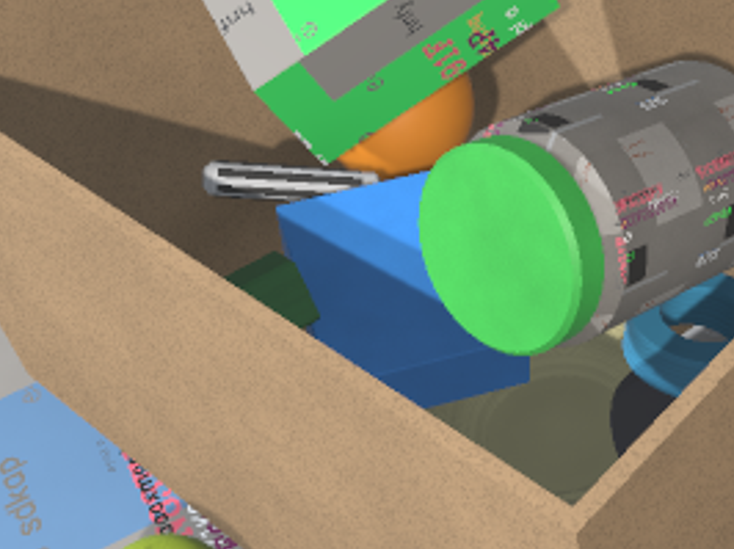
Relative to the camera, the jar at 602,205 sits at a depth of 46.7 centimetres.
Between point 578,249 and point 710,307, the one that lies farther from the camera is point 710,307.
From the viewpoint, point 586,420 is farther than point 600,293 by approximately 20.3 centimetres.
In this image, the depth of point 53,84 is roughly 70.4 centimetres.
The distance from the camera to point 649,357 comes out to 53.6 centimetres.
From where the picture was taken, point 627,274 is about 47.3 centimetres away.
